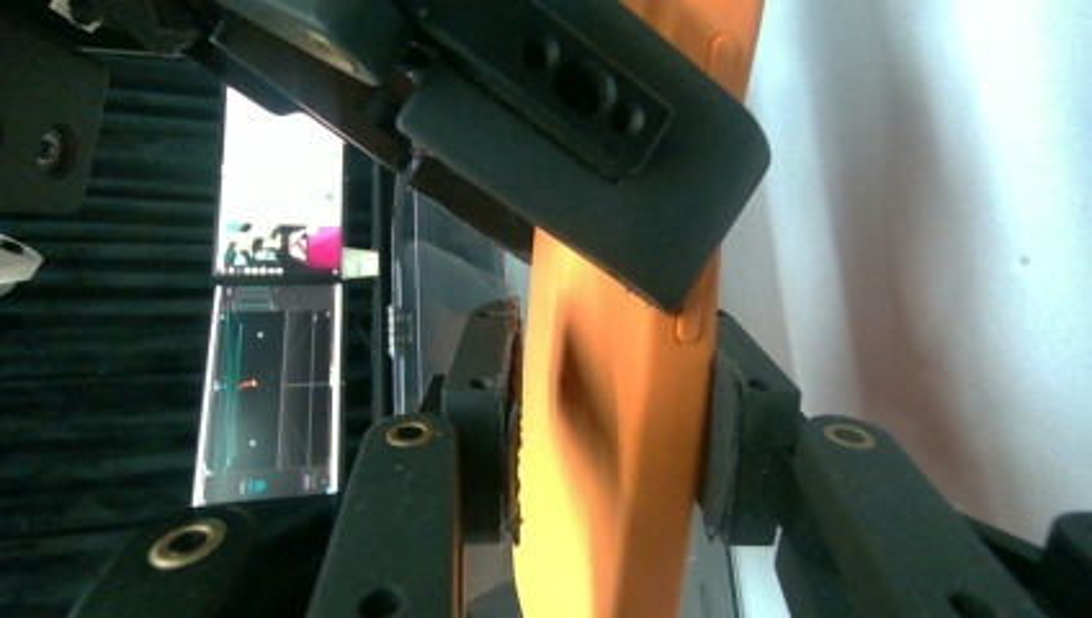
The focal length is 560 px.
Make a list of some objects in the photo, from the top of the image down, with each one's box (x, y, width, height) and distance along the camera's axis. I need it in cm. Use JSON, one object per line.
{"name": "black curtain", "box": [0, 54, 371, 561], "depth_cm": 190.9}
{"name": "computer monitor", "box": [214, 90, 129, 193], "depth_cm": 170.7}
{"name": "computer monitor", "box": [193, 286, 150, 219], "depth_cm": 165.6}

